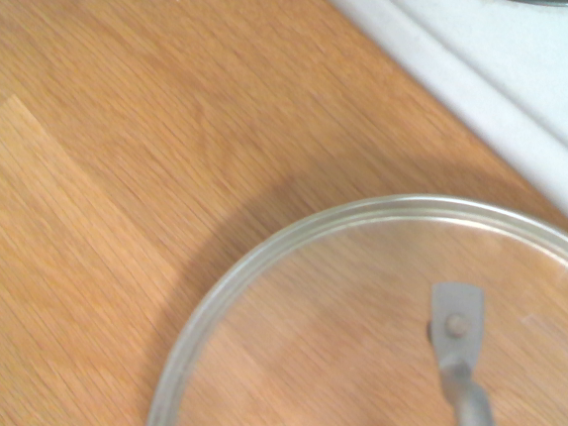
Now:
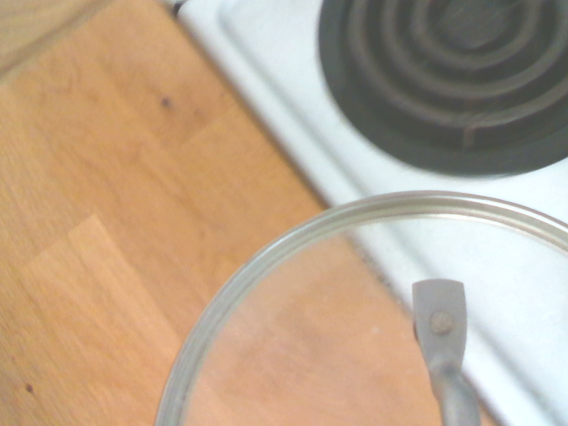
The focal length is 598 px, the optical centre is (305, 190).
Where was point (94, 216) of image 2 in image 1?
[16, 98]
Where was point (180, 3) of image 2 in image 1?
out of view
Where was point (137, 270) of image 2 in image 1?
[97, 177]
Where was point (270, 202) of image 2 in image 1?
[301, 52]
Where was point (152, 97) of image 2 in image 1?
out of view
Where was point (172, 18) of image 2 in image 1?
out of view
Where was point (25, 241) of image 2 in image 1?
out of view
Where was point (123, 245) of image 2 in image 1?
[68, 139]
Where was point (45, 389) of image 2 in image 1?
out of view
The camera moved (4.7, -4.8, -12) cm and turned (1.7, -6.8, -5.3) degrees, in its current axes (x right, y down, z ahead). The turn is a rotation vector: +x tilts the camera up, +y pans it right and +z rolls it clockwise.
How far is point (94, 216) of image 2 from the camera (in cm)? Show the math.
Match in image 1: (16, 98)
Lens distortion: small
Corrected for the turn = (16, 98) rotated by (-1.7, 6.8, 5.3) degrees = (108, 98)
Shift in y = 98 - 216 = -118 px
Pixels from centre = 98 - 190 = -92 px
Depth = (focal length * move down - pixels from centre * move ahead) / shift = (598 * (-4.8) - (-92) * (-12)) / (-118) = (-2870.4 - 1104) / (-118) = -3974.4 / (-118) = 33.7 cm
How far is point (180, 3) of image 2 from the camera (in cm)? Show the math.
Match in image 1: out of view, so can't triangulate
Depth: about 37.7 cm
